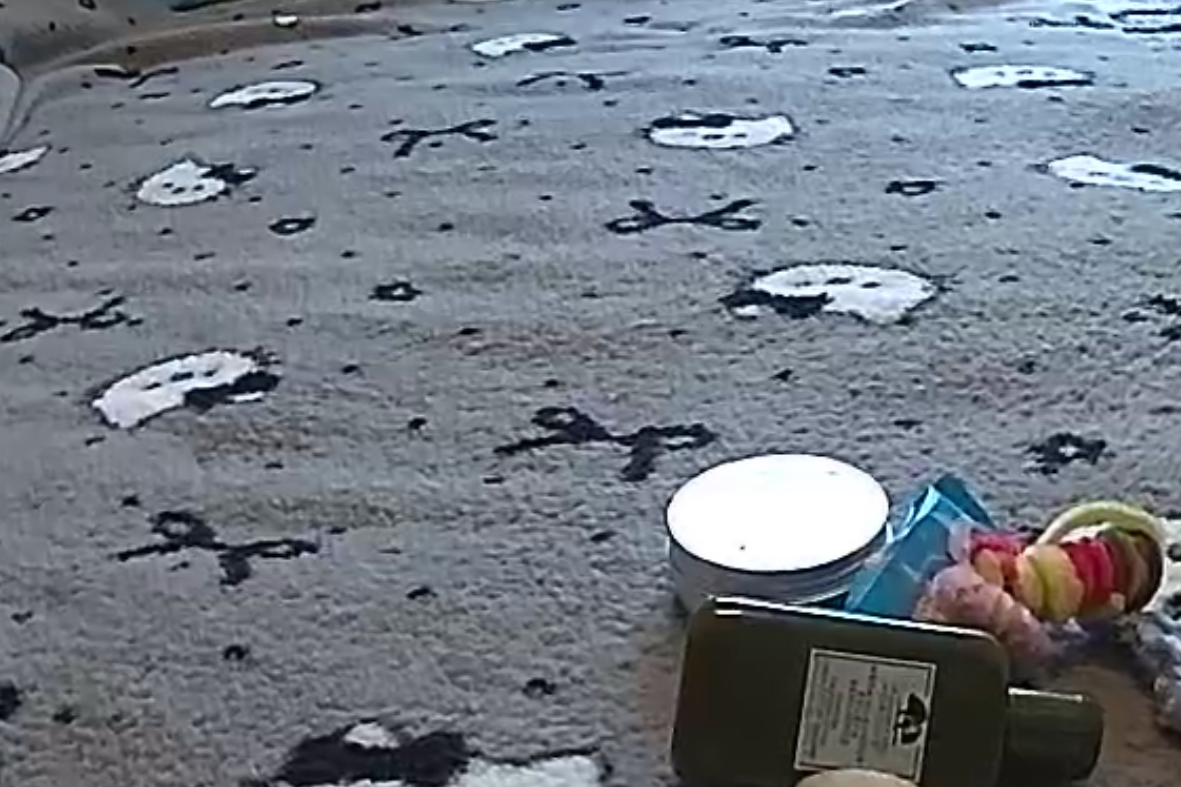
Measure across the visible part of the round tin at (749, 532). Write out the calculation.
True size ~ 6.8 cm
Edges: (666, 542), (890, 516)
Size in the image = sqrt((890 - 666)**2 + (542 - 516)**2) = 226 px
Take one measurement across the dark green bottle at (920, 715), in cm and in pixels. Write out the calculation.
True size ~ 10.7 cm
Edges: (679, 690), (1102, 735)
Size in the image = sqrt((1102 - 679)**2 + (735 - 690)**2) = 425 px
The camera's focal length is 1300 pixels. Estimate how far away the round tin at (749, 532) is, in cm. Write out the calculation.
Distance = focal length * true size / size in the image = 1300 * 6.8 / 226 = 39.1 cm
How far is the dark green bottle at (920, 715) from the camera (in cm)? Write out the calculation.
Distance = focal length * true size / size in the image = 1300 * 10.7 / 425 = 32.7 cm
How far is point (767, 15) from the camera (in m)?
1.107
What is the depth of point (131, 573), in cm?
42.4
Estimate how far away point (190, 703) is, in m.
0.362
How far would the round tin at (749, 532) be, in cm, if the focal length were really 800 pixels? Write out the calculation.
Distance = focal length * true size / size in the image = 800 * 6.8 / 226 = 24.1 cm
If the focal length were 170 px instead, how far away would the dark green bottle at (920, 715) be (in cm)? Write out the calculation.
Distance = focal length * true size / size in the image = 170 * 10.7 / 425 = 4.3 cm
